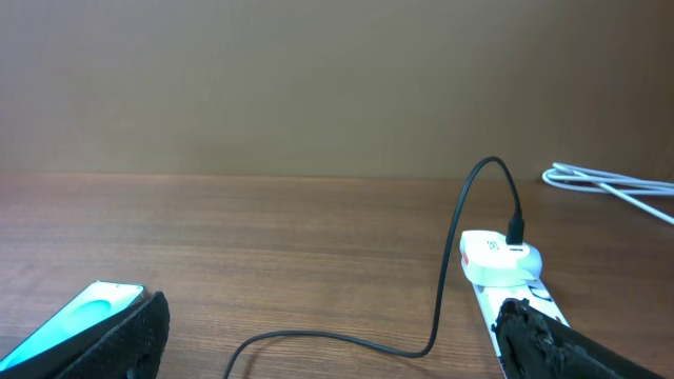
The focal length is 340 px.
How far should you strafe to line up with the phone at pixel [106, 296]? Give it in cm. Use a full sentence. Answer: The off-center distance of the phone at pixel [106, 296] from the gripper centerline is 24.0 centimeters to the left.
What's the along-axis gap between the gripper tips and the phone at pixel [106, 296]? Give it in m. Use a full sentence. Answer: In the pointing direction, the distance still to close between the jaws and the phone at pixel [106, 296] is 0.203 meters.
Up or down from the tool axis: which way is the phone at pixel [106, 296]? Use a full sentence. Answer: To aim directly at the phone at pixel [106, 296], the end effector must shift, in its own frame, down.
